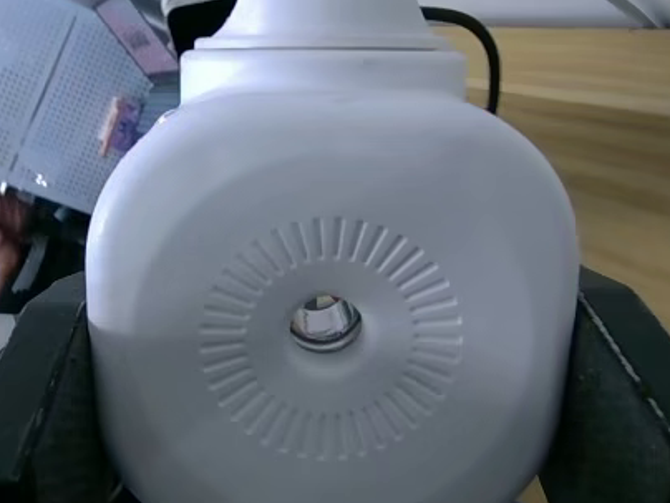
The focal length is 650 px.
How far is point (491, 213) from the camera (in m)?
0.07
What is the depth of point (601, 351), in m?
0.07
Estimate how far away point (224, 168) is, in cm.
6.9
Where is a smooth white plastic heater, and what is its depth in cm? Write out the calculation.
Pixel: (332, 251)
Edges: (90, 242), (576, 242)
Size in the image = 576 - 90 = 486 px
True size ~ 5.5 cm
Distance from the camera = focal length * true size / size in the image = 650 * 5.5 / 486 = 7.4 cm
